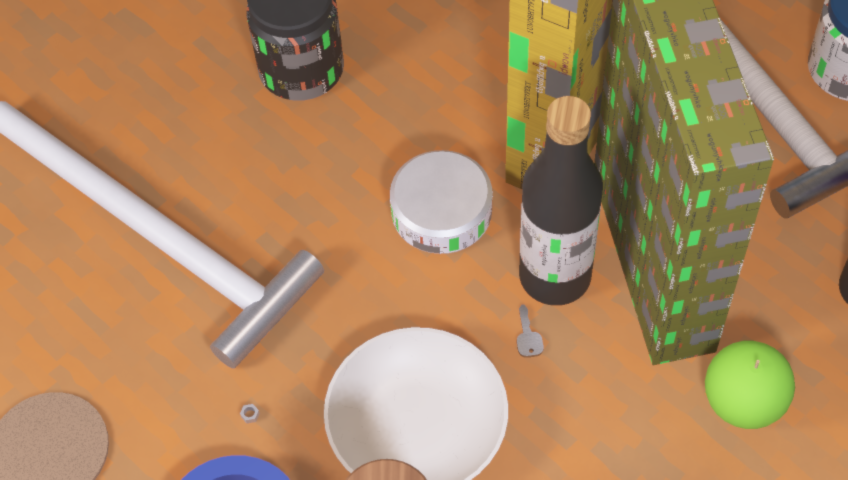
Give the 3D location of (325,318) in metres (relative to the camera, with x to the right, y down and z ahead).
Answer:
(-0.080, 0.064, 1.269)

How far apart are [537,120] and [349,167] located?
19.5 centimetres

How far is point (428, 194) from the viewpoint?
1284 mm

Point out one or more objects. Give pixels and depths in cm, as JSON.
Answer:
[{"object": "hammer", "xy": [175, 241], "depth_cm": 128.1}, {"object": "key", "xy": [528, 337], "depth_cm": 125.1}]

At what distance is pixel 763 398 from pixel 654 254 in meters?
0.136

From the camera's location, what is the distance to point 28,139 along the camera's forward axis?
133.9cm

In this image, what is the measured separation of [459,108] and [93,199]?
326 mm

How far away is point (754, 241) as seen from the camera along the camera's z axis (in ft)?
4.241

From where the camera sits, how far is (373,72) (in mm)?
1392

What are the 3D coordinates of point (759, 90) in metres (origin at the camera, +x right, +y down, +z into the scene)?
(0.289, -0.129, 1.340)

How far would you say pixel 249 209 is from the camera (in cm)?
132.4

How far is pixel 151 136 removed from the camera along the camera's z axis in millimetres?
1365

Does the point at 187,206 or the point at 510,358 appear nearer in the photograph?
the point at 510,358

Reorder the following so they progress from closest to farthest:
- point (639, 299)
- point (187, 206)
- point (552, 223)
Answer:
point (552, 223) < point (639, 299) < point (187, 206)

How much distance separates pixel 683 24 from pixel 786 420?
0.345 metres

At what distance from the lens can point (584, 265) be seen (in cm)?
122.5

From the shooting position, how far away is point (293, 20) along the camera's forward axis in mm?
1291

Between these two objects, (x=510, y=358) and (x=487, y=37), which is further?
(x=487, y=37)
